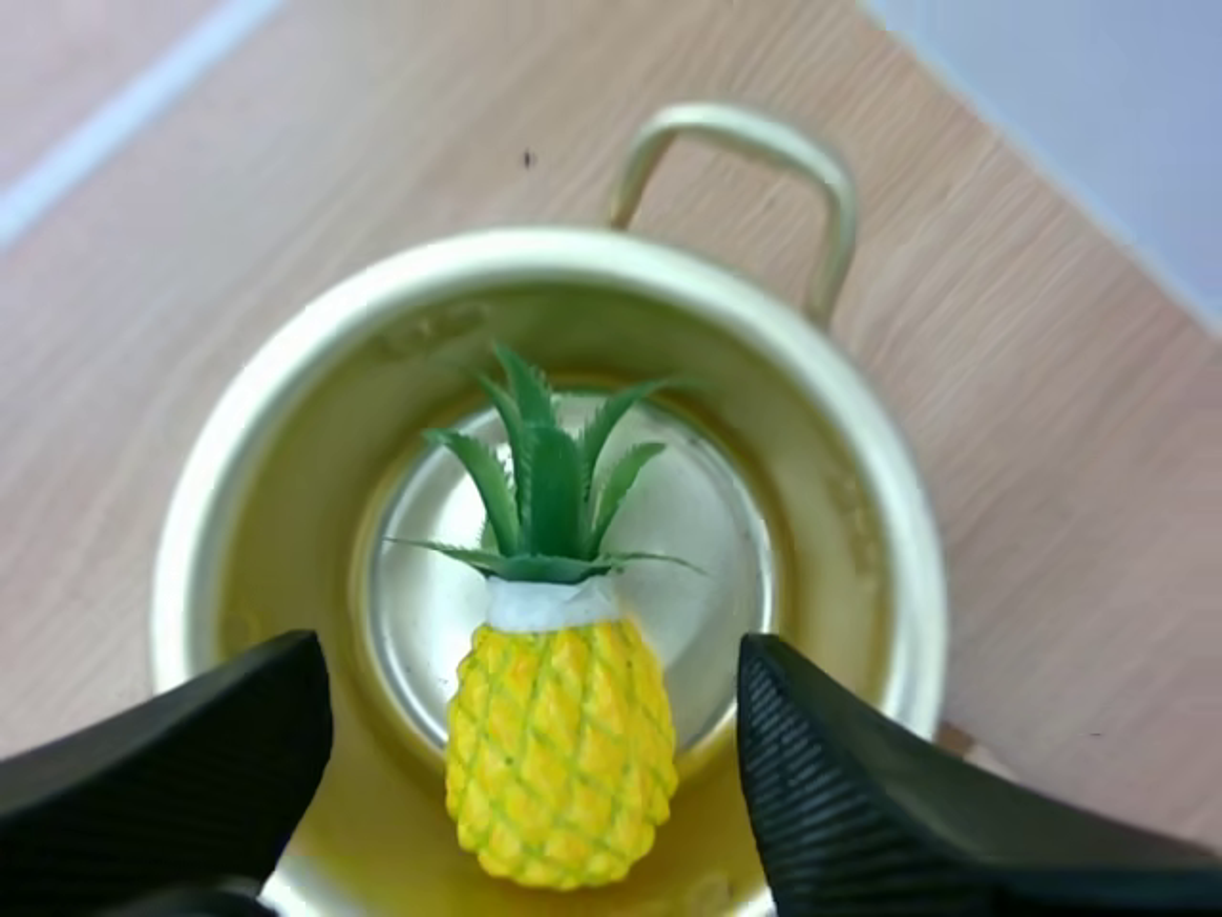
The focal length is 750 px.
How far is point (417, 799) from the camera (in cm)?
19.9
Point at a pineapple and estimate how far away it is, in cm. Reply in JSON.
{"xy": [562, 778], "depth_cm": 16.3}
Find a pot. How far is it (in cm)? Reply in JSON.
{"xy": [783, 488], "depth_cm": 20.0}
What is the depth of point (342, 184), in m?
0.238
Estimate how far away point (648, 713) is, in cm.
17.5
